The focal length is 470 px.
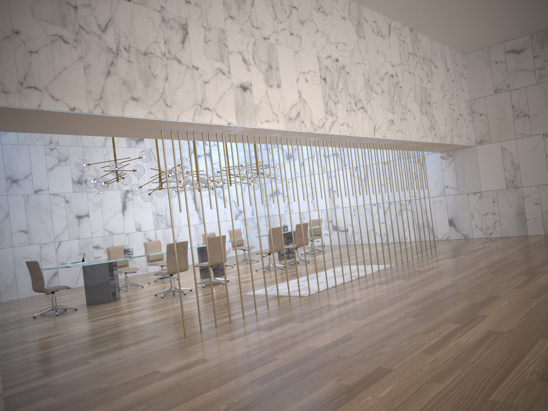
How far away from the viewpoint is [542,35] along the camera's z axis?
38.1ft

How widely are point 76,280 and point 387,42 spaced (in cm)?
957

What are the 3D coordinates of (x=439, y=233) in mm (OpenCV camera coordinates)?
(4757, 809, 13674)

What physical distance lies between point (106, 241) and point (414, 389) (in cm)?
1140

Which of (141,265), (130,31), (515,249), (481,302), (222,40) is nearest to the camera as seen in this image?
(130,31)

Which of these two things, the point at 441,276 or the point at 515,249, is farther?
the point at 515,249

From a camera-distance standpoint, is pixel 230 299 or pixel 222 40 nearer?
pixel 222 40

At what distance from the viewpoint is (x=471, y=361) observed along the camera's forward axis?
369 centimetres

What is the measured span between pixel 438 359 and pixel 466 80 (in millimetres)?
10818

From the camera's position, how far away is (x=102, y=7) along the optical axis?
4832 millimetres

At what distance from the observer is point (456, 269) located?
8166 millimetres

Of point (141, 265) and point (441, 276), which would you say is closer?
point (441, 276)

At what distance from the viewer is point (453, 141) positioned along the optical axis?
38.1 ft

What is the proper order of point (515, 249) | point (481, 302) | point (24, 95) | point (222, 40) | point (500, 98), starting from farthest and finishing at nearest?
point (500, 98) → point (515, 249) → point (222, 40) → point (481, 302) → point (24, 95)

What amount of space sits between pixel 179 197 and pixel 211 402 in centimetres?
273

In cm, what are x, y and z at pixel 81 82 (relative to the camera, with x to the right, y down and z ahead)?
(-186, -119, 458)

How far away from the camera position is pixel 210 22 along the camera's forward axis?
593cm

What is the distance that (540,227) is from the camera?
11928mm

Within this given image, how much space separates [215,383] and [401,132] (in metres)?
7.08

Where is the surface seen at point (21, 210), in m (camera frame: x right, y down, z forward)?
(-6.18, 0.11, 11.62)

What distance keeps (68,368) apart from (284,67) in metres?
4.82

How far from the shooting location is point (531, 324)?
14.7 ft

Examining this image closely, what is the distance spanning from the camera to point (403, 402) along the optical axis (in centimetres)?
309
